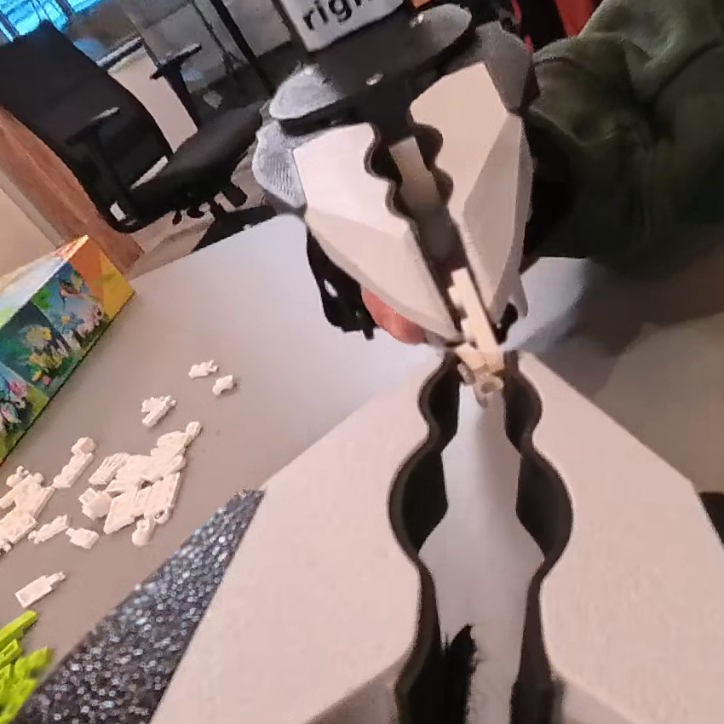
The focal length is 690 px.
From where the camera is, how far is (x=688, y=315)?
258mm

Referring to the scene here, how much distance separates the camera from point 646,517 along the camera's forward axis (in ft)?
0.276

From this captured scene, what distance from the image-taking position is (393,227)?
161mm

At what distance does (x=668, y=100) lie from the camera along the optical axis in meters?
0.271

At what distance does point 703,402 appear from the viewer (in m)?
0.220

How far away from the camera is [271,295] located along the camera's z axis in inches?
20.04
